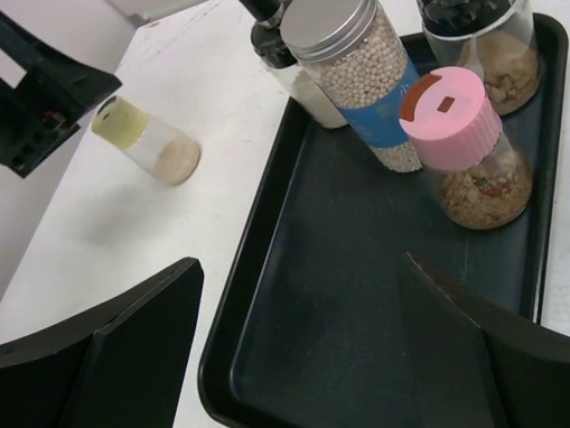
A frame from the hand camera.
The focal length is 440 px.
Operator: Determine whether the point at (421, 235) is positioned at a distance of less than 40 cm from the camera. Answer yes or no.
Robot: yes
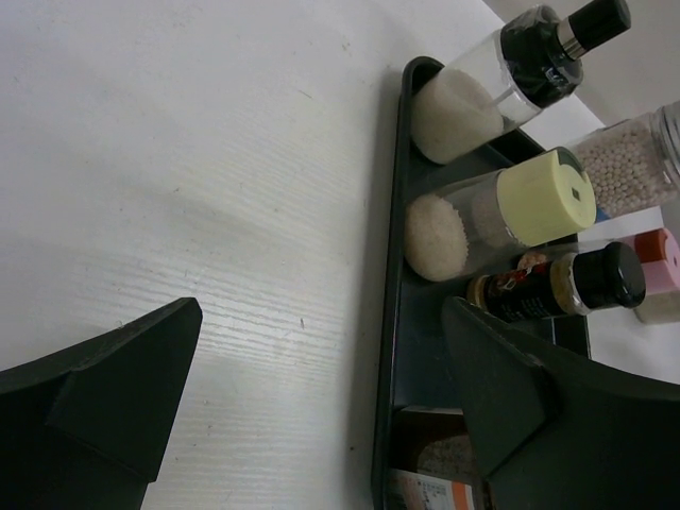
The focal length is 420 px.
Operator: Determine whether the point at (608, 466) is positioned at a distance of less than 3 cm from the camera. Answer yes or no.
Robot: no
